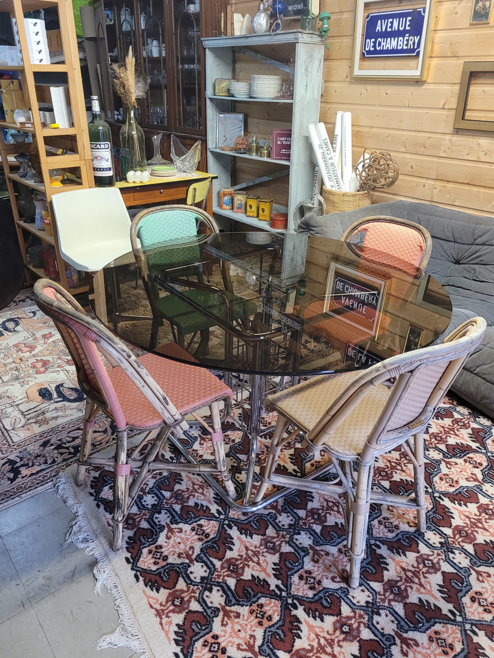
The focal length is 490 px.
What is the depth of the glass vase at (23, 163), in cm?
329.3
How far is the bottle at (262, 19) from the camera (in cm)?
397.1
